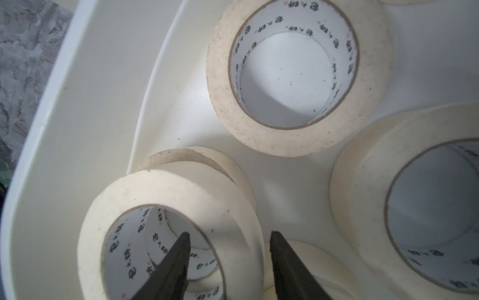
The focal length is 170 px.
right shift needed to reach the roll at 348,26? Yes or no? Yes
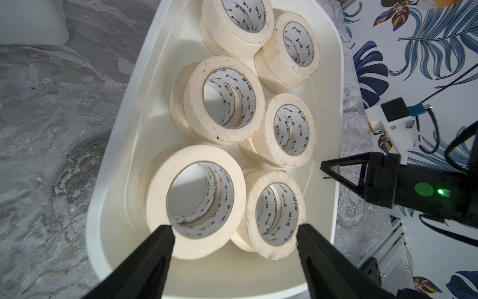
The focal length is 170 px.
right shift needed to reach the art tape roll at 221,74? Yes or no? No
